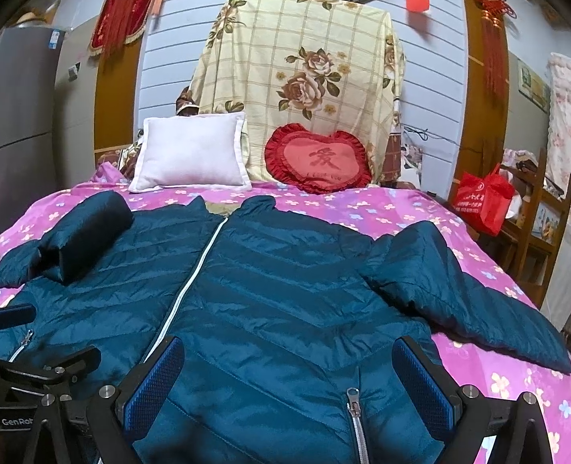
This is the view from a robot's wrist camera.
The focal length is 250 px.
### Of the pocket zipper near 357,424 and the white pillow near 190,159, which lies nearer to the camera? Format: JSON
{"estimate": "pocket zipper"}

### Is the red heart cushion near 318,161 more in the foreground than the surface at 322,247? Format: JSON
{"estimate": false}

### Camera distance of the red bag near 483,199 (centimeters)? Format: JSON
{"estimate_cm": 88.7}

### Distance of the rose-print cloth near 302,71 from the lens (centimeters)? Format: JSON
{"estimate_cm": 92.2}

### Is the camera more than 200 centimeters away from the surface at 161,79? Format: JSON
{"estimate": false}

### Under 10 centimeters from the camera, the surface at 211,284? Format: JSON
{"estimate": false}

